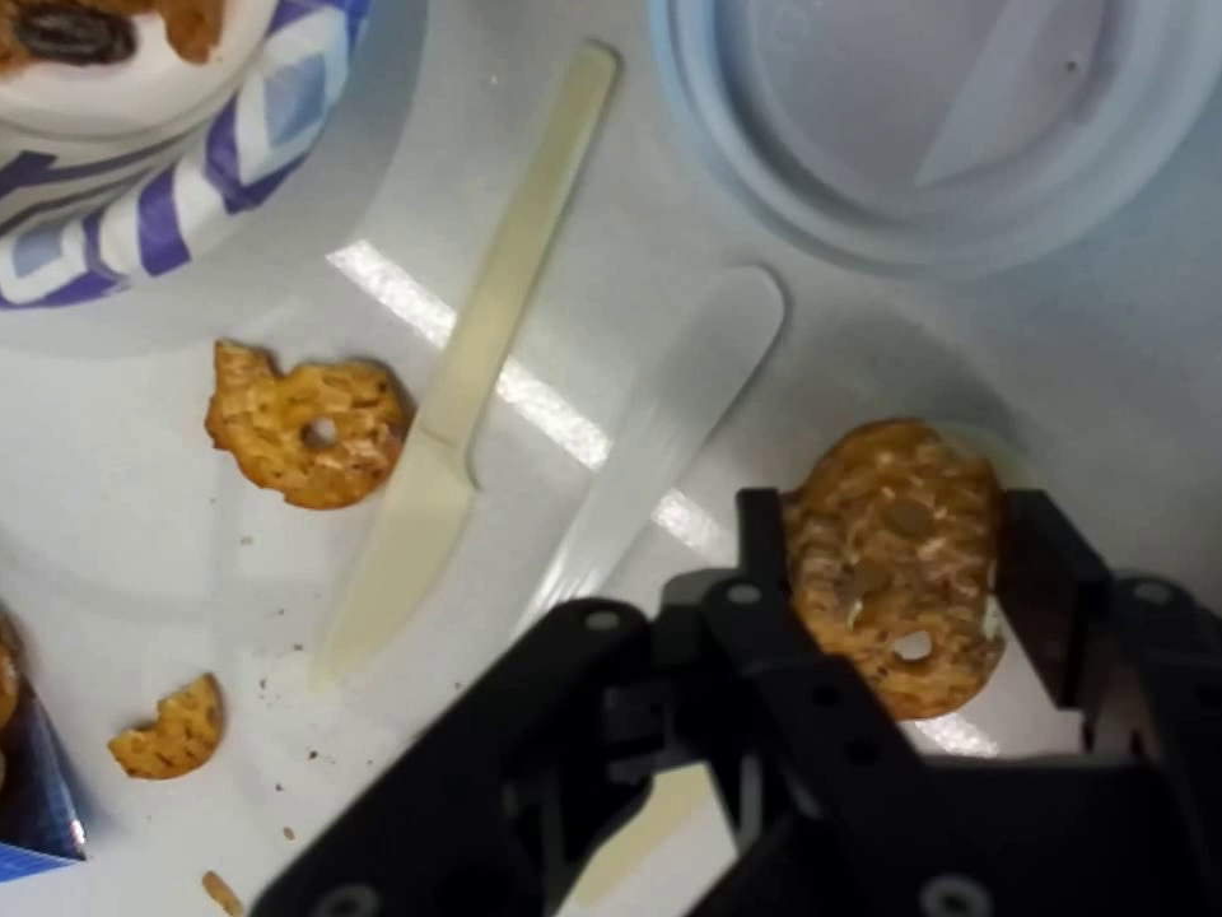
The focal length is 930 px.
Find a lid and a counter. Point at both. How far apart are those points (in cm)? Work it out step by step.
Lid: at (954, 242), depth ≈ 17.1 cm
Counter: at (1171, 369), depth ≈ 17.9 cm
Gap in the image plane ≈ 4.9 cm
Depth gap = 17.9 − 17.1 = 0.8 cm
Distance = √(gap in the image plane² + depth gap²) = √(4.9² + 0.8²) = 5.0 cm
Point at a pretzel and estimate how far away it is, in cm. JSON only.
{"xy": [890, 562], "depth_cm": 16.2}
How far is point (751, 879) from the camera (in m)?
0.082
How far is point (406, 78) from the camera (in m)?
0.173
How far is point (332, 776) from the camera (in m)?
0.218
